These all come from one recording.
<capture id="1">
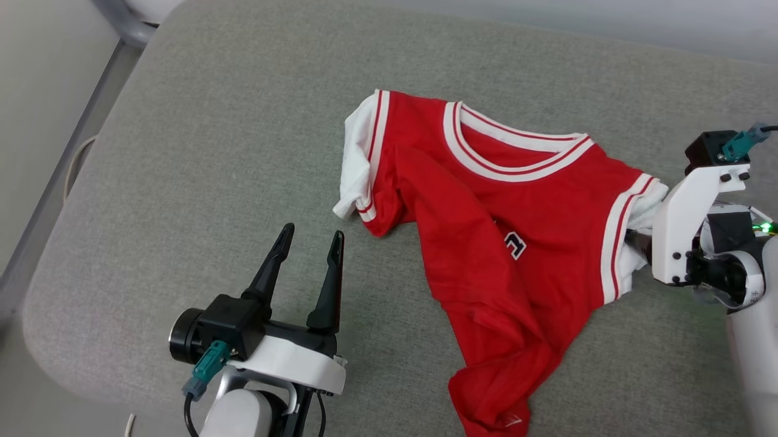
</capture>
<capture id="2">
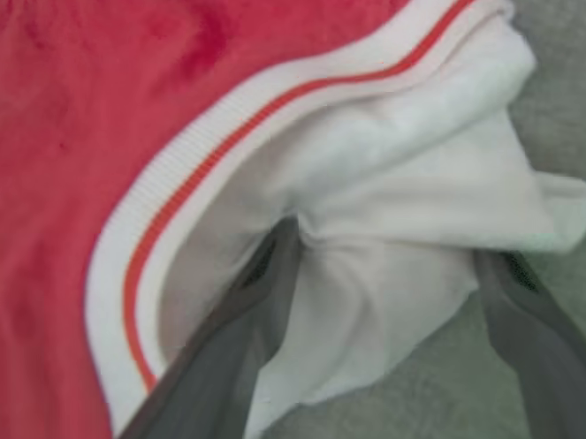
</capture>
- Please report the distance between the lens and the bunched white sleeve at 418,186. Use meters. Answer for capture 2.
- The depth is 0.088 meters.
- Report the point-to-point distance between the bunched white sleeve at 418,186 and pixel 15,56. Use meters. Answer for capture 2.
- It's about 0.115 meters.
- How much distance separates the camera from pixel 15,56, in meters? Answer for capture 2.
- 0.130 meters or so.
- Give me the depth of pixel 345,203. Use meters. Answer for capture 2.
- Pixel 345,203 sits about 0.094 meters away.
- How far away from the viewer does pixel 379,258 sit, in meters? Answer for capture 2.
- Its depth is about 0.094 meters.
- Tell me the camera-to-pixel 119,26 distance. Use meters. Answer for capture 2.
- It's about 0.117 meters away.
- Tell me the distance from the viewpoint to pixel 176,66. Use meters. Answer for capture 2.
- The depth is 0.107 meters.
